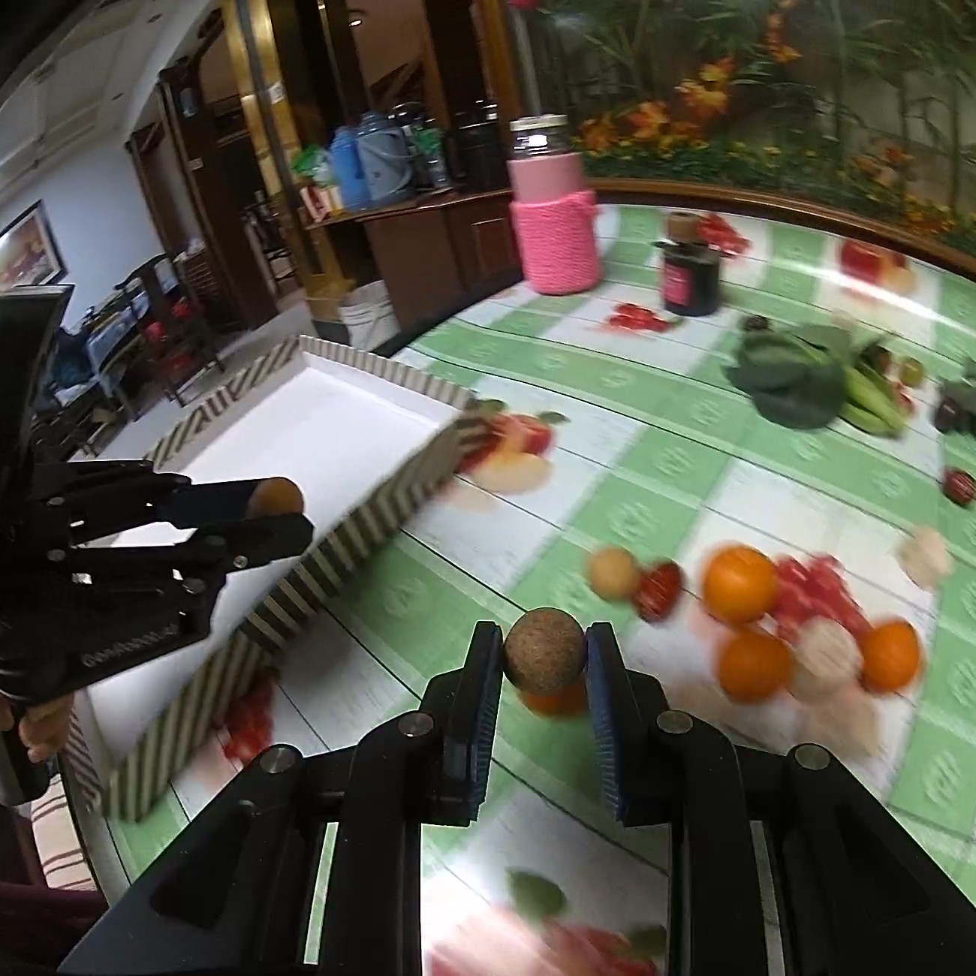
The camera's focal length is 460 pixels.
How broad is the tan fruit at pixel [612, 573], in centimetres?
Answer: 2.4 cm.
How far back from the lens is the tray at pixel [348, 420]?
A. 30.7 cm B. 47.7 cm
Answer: A. 30.7 cm
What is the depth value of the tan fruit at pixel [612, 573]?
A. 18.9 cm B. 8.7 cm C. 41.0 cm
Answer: A. 18.9 cm
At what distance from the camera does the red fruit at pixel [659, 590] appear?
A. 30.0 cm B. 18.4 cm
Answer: B. 18.4 cm
